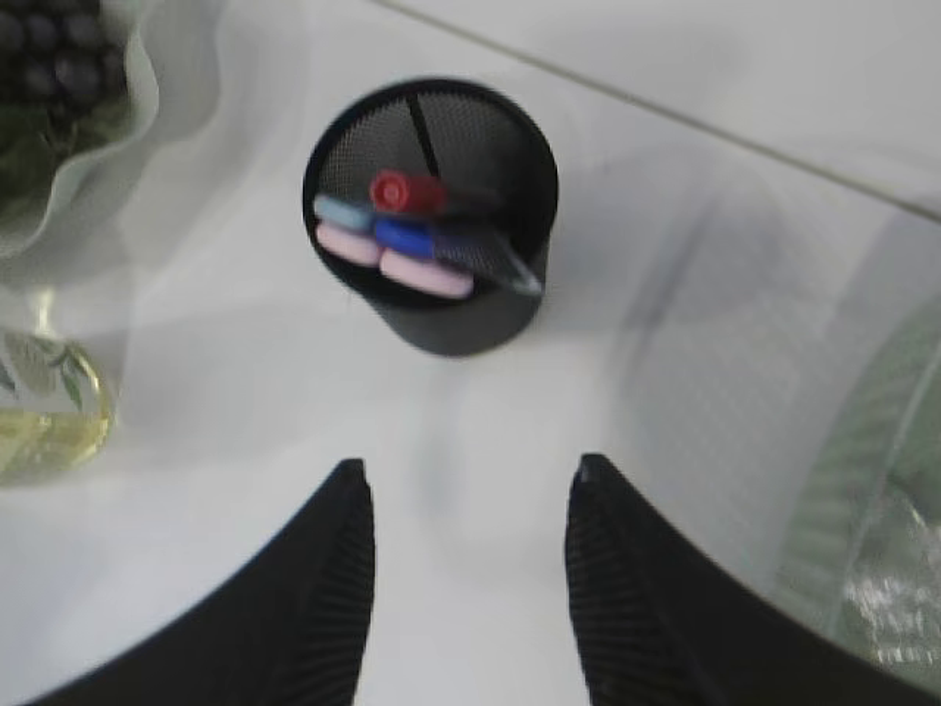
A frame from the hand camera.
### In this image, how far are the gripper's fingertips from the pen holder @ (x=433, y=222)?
11.2 cm

